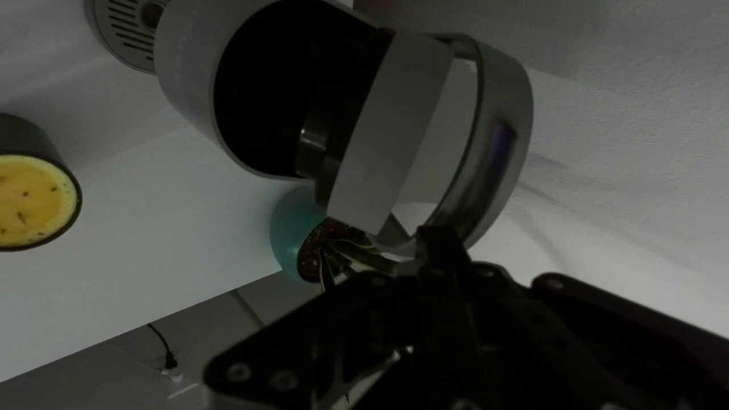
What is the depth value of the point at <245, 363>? 3.4 in
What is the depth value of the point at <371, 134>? 7.3 in
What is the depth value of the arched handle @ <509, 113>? 6.9 in
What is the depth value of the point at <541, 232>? 26.2 in
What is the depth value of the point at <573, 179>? 24.1 in
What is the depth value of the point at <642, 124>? 20.8 in
